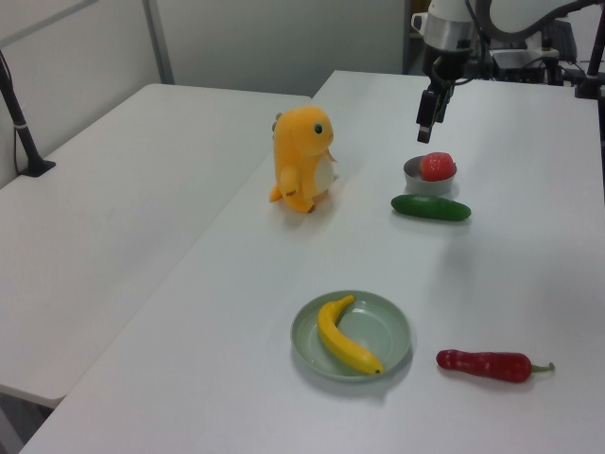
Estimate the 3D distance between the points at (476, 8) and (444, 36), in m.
0.101
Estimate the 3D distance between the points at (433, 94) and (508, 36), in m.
0.172
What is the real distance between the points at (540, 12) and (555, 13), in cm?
2.2
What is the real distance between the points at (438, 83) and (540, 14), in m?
0.220
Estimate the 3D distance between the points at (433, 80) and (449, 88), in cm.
5.6
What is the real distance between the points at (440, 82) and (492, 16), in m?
0.184
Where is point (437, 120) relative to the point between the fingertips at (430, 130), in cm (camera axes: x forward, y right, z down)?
3.0, 1.9, -2.5
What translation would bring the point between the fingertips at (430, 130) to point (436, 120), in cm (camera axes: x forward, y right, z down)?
3.1, 1.8, -2.5
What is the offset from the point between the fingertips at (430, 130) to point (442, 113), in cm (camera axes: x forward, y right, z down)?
1.6, 2.7, -3.7
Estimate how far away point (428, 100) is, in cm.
98.3
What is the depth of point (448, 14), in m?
0.916
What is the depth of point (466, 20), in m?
0.918
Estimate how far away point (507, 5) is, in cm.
79.8
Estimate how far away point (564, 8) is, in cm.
79.2
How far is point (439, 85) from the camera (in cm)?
99.3
